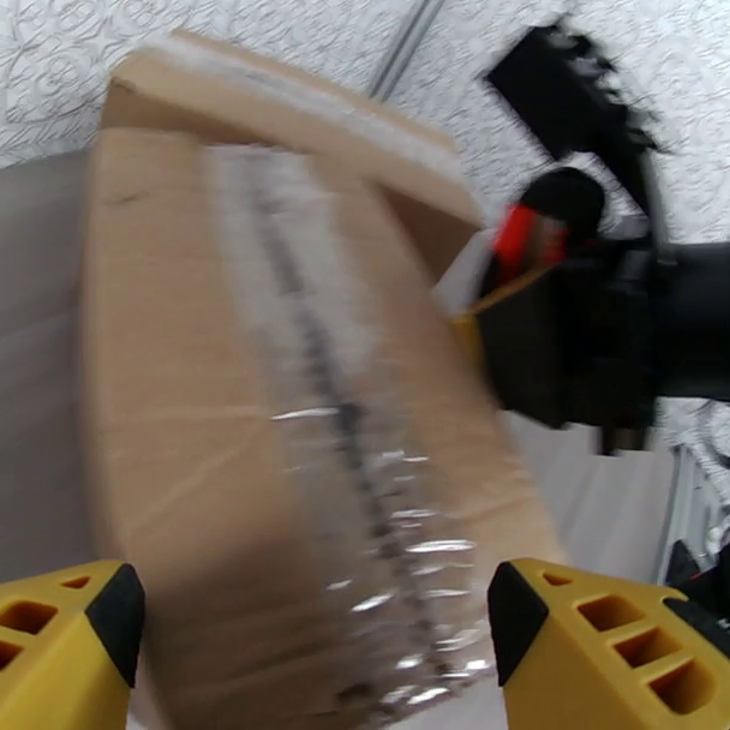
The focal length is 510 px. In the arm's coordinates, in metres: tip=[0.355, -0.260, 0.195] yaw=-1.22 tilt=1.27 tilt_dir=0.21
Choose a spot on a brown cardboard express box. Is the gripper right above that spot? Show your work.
Brown cardboard express box: pixel (186, 82)
Spot straight below the gripper: (286, 616)
Offset right in the image ~ -0.074 m
Offset up in the image ~ 0.245 m
Image right, in the arm's axes = (cos(yaw), sin(yaw)) = (cos(-1.22), sin(-1.22)) = (0.344, -0.939)
Image up, in the arm's axes = (-sin(yaw), cos(yaw)) = (0.939, 0.344)
Move = offset right * image right + offset up * image up = -0.074 * (0.344, -0.939) + 0.245 * (0.939, 0.344) = (0.205, 0.154) m
Goal = tip + move = (0.355, -0.260) + (0.205, 0.154) = (0.560, -0.106) m
Length of the move = sqrt(0.205**2 + 0.154**2) = 0.256 m
Lined up (within 0.02 m)? 0.256 >= 0.02, so no
